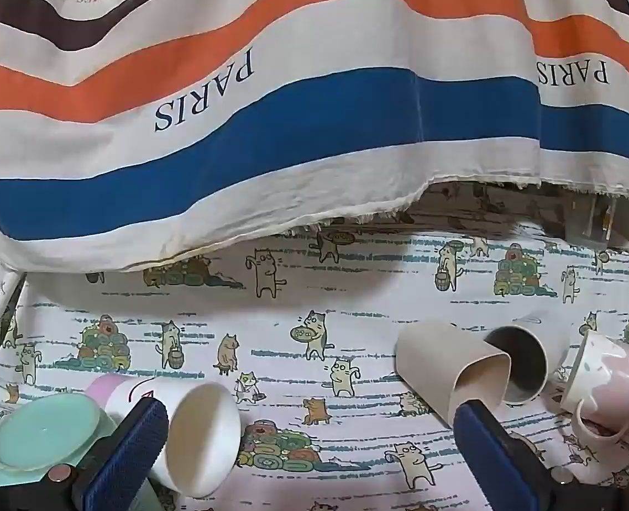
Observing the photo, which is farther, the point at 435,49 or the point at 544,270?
the point at 544,270

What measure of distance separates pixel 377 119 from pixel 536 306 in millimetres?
313

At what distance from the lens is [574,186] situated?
35.8 cm

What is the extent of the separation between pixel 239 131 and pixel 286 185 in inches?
2.37

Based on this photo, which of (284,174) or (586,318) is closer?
(284,174)

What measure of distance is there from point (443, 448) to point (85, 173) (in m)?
0.42

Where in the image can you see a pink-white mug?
[603, 386]

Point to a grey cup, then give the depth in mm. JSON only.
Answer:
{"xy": [520, 370], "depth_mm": 316}

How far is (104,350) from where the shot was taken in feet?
1.08

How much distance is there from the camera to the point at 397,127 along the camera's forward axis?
0.24 metres

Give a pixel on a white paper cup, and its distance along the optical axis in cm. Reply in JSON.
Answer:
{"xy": [194, 436], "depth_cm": 21.4}

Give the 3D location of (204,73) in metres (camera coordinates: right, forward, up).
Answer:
(-0.107, 0.293, 0.186)

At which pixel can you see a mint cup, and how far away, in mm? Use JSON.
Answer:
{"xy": [45, 439], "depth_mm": 103}

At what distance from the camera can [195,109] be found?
0.29 m

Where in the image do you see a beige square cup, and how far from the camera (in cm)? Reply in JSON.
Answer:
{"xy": [449, 370], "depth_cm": 25.5}

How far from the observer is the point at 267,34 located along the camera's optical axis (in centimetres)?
24.5

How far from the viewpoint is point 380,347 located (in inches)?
14.03

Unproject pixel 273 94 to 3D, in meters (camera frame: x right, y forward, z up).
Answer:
(-0.030, 0.237, 0.124)

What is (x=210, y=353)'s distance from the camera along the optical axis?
1.121ft

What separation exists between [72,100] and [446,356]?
47.6 cm

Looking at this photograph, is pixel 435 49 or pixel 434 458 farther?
pixel 435 49

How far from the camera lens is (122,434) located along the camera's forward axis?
0.07m
